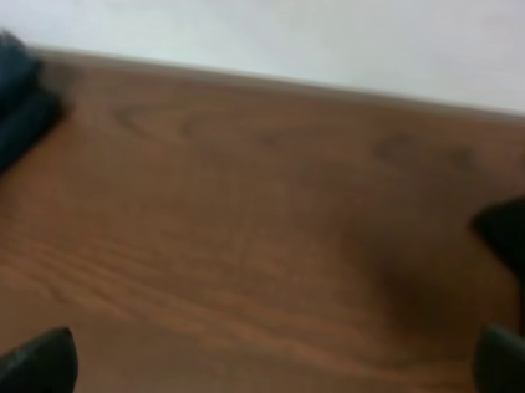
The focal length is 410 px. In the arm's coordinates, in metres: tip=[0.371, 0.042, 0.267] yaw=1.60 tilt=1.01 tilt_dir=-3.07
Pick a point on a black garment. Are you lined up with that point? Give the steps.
Black garment: pixel (503, 224)
Where the gripper would land, going straight down: below the picture
Gap right in the picture ≈ 0.217 m
Gap up in the picture ≈ 0.189 m
Picture right, in the arm's axes = (cos(yaw), sin(yaw)) = (cos(1.60), sin(1.60)) = (-0.029, 1.000)
Picture up, in the arm's axes = (-sin(yaw), cos(yaw)) = (-1.000, -0.029)
Move = gap right · picture right + gap up · picture up = 0.217 · (-0.029, 1.000) + 0.189 · (-1.000, -0.029) = (-0.195, 0.212) m
Target = tip + move = (0.371, 0.042) + (-0.195, 0.212) = (0.176, 0.254) m
Distance to move = √((-0.195)² + 0.212²) = 0.288 m
Lined up (within 0.02 m)? 0.288 ≥ 0.02, so no
